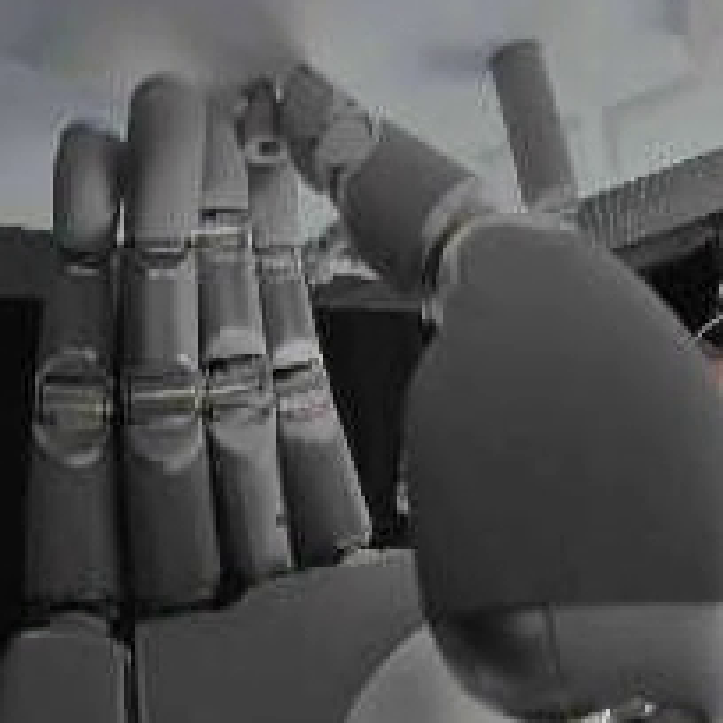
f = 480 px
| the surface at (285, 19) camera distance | 9.5 centimeters |
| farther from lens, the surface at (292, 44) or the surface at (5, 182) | the surface at (5, 182) |
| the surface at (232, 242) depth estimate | 10.4 centimeters |
